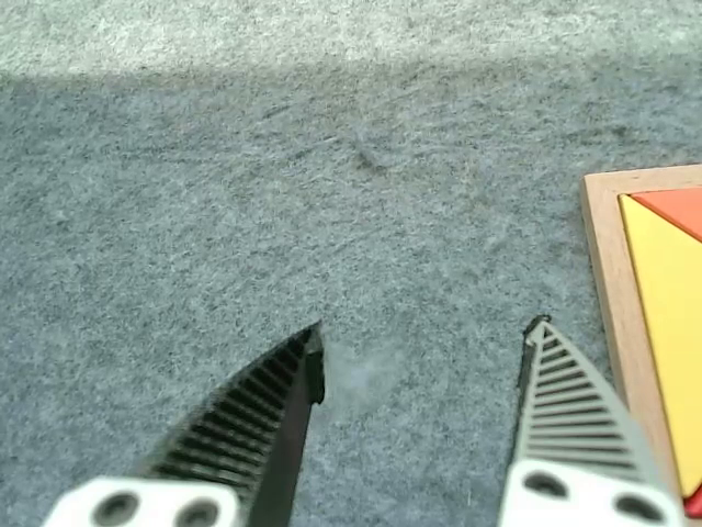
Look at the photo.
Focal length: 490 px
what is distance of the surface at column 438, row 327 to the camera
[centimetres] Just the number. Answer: 17.8
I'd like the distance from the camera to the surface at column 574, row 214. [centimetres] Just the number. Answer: 18.4
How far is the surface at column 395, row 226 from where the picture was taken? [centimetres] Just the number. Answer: 19.5
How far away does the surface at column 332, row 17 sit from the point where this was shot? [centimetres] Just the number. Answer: 23.9
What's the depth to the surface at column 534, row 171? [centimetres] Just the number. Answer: 19.3
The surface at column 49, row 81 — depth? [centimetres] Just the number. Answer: 25.5
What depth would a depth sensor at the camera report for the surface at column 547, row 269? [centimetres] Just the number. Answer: 17.9
